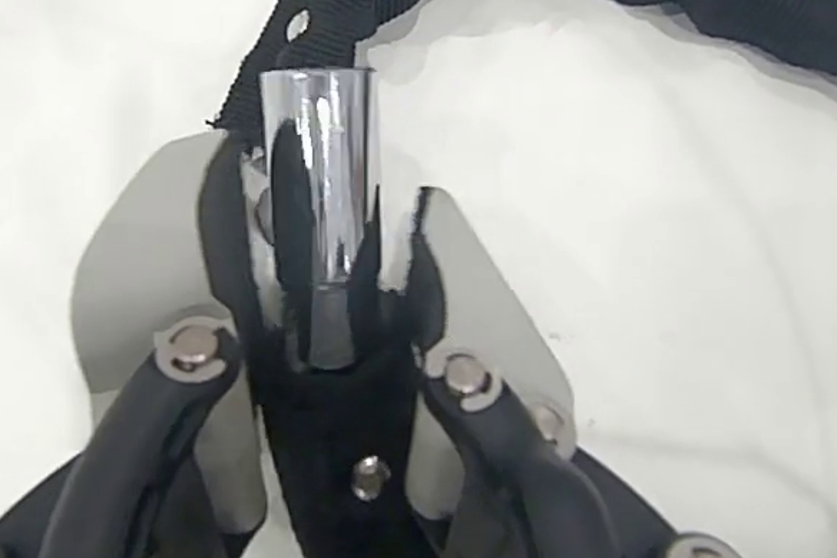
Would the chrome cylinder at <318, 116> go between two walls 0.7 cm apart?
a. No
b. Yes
a
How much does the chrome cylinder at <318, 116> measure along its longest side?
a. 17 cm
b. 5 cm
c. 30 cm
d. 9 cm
b
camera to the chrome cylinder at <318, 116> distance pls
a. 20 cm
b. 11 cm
b
